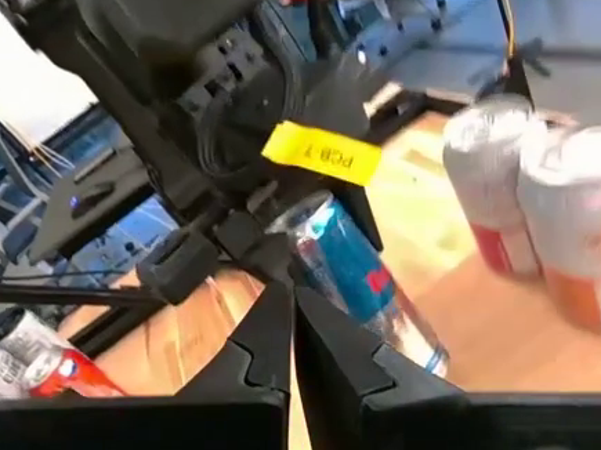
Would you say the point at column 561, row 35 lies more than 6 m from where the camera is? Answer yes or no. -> No
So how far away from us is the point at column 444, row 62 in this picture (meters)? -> Its depth is about 2.957 m.
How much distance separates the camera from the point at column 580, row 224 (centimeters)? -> Depth: 24.1 cm.
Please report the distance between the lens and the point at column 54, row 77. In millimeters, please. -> Maybe 2910 mm.
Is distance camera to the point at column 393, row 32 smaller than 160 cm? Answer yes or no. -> No
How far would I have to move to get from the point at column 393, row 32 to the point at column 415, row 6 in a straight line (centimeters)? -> Close to 25.7 cm.
